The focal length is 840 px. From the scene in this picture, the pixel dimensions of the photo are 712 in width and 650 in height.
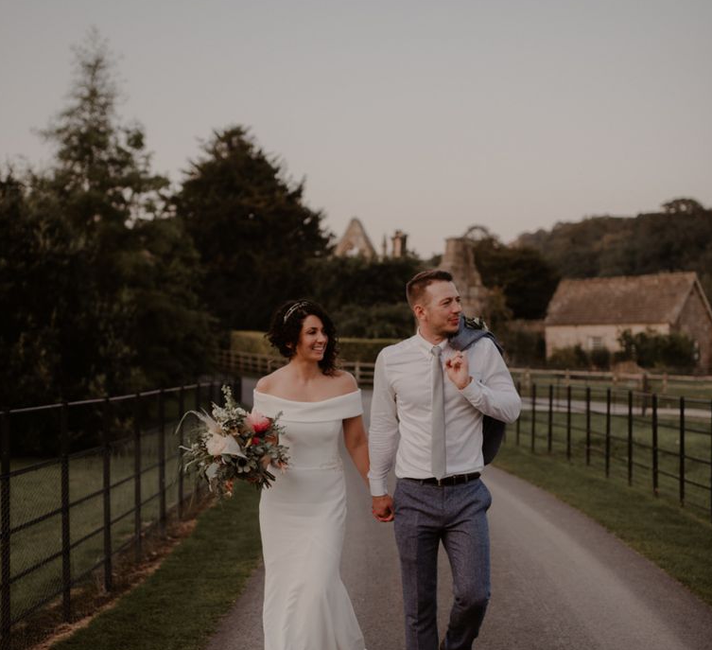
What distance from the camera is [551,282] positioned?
7234 cm

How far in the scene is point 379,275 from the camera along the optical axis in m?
48.7

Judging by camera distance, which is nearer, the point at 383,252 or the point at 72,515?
the point at 72,515

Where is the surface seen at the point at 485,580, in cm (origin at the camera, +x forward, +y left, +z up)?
(417, -64, -126)

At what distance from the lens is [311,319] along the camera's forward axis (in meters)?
5.27

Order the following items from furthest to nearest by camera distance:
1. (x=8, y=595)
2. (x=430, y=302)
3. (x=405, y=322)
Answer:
(x=405, y=322) > (x=8, y=595) > (x=430, y=302)

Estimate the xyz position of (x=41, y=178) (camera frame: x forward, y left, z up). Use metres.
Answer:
(25.58, 9.56, 4.45)

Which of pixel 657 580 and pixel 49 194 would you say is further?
pixel 49 194

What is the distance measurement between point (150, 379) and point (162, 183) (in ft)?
20.8

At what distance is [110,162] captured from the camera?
27.8 m

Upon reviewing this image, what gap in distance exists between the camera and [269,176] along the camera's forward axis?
57.8m

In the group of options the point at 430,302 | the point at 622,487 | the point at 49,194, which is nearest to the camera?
the point at 430,302

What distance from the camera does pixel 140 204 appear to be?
28.0m

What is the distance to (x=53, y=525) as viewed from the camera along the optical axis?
1253cm

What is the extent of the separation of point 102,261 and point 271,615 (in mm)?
23608

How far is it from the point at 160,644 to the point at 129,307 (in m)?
19.6

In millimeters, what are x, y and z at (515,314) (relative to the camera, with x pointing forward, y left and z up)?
(71789, -13623, 887)

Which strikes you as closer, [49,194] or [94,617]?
[94,617]

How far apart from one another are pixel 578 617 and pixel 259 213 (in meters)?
51.2

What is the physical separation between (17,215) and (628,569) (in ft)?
63.2

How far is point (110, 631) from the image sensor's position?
6.01 metres

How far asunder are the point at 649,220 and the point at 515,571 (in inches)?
3003

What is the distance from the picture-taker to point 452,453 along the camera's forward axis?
4339mm
